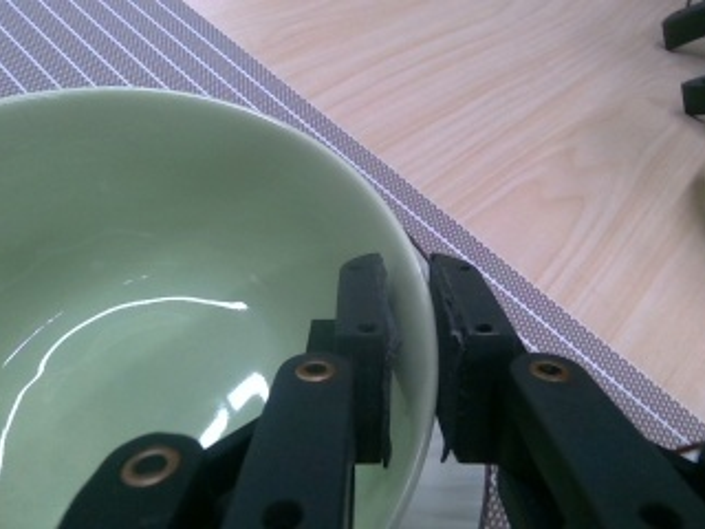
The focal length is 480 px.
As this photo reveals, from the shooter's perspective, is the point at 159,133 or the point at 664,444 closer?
the point at 159,133

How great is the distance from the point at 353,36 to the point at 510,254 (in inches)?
6.52

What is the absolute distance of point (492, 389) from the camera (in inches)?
2.97

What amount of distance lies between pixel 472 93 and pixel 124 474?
26.4 centimetres

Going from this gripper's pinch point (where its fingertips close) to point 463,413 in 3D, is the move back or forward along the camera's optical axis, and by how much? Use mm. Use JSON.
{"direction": "back", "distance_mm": 36}

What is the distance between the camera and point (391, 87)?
10.21 inches

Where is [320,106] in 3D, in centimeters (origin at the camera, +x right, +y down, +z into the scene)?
(-1.6, -7.9, 24.0)

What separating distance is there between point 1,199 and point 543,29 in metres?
0.34

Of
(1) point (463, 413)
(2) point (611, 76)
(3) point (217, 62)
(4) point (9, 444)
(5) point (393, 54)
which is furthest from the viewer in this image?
(2) point (611, 76)

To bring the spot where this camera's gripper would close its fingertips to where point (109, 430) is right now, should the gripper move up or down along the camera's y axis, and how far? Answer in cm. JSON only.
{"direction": "down", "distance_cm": 3.9}

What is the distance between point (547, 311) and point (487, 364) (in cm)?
13.1

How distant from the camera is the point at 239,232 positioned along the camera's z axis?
161 mm

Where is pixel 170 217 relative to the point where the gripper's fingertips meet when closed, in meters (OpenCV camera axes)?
(-0.070, -0.023, 0.042)

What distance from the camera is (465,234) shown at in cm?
20.8

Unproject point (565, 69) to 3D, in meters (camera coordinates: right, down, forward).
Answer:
(0.136, -0.125, 0.301)

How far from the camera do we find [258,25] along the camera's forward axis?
10.72 inches

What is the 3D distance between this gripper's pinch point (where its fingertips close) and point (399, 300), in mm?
17

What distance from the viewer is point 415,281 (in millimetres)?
95

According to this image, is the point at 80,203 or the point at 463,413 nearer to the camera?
the point at 463,413

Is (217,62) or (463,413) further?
(217,62)

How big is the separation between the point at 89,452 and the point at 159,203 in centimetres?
7.4

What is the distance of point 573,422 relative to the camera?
0.06 m

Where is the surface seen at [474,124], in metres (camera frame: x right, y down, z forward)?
(0.065, -0.075, 0.253)

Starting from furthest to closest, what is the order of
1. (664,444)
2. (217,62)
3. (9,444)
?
(217,62), (664,444), (9,444)

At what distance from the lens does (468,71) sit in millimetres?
281

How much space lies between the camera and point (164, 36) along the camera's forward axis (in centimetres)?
25.1
